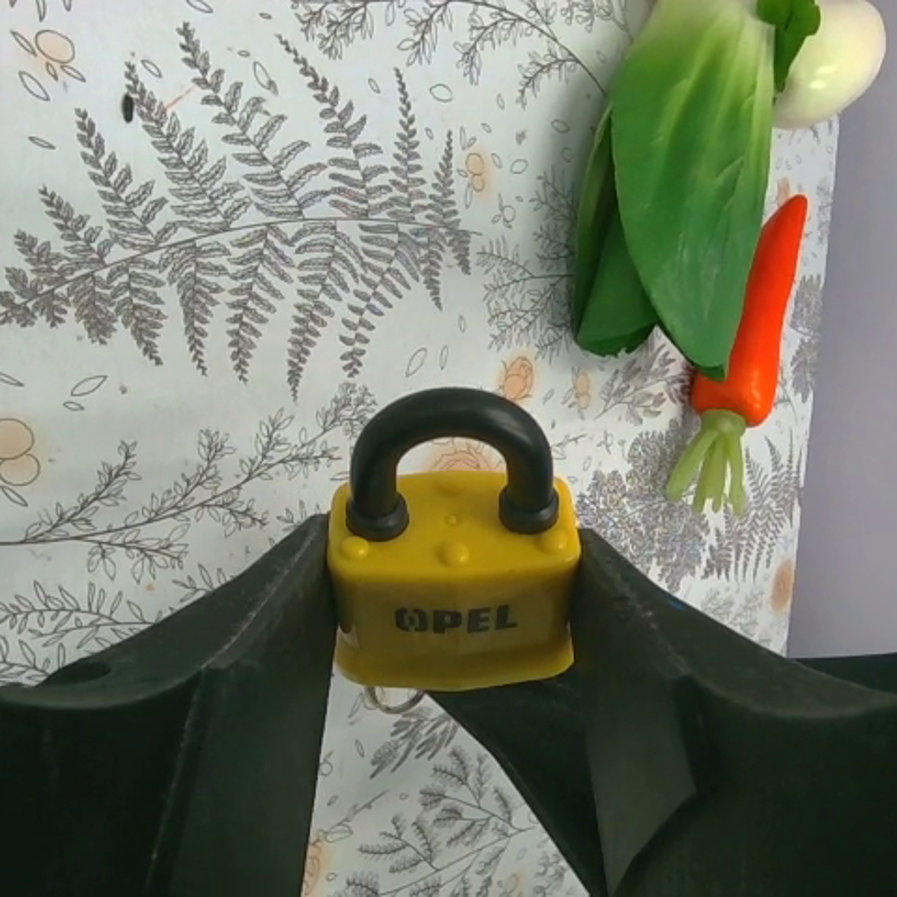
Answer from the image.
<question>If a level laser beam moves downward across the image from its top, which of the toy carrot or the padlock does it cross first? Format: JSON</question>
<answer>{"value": "the toy carrot"}</answer>
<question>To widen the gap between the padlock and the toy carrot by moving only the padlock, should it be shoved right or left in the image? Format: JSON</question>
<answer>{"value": "left"}</answer>
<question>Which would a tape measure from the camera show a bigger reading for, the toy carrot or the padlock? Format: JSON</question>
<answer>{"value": "the toy carrot"}</answer>
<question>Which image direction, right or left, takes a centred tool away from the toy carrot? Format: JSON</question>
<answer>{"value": "left"}</answer>
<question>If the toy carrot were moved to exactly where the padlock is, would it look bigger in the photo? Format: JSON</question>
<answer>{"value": "yes"}</answer>
